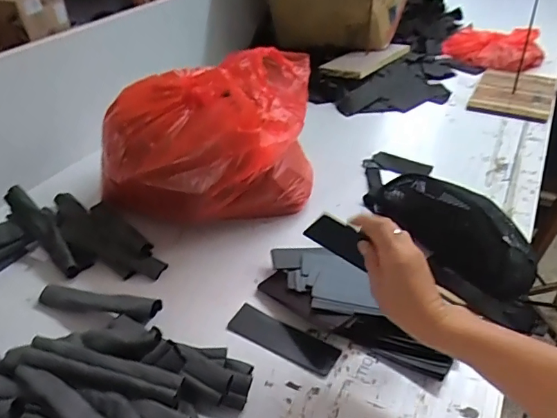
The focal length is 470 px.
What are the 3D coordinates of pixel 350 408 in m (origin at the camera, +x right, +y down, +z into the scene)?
(0.083, 0.229, 0.540)

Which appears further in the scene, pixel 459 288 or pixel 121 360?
pixel 459 288

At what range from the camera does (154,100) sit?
711 mm

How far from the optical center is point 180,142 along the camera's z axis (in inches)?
29.02

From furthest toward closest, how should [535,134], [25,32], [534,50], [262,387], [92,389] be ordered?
[25,32]
[534,50]
[535,134]
[262,387]
[92,389]

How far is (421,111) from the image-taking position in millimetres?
1201

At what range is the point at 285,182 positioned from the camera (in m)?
0.78

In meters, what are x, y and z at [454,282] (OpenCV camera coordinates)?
(0.254, 0.107, 0.680)

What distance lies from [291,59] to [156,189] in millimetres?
312

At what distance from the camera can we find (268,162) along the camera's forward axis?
724mm

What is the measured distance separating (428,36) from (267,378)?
4.650ft

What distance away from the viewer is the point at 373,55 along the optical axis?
4.304ft

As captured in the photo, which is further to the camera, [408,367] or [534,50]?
[534,50]

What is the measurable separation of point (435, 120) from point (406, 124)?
0.234 ft

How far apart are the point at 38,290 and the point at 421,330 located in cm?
54.1

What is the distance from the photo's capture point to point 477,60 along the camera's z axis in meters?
1.50

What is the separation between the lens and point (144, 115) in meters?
0.70

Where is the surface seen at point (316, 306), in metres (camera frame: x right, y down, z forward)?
(0.050, 0.129, 0.621)

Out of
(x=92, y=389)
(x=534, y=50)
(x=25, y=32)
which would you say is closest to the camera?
(x=92, y=389)

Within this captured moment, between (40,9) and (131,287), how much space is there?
2000mm

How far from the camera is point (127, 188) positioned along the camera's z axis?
28.86 inches

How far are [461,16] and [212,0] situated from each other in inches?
39.05

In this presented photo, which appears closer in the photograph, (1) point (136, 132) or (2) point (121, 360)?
(2) point (121, 360)
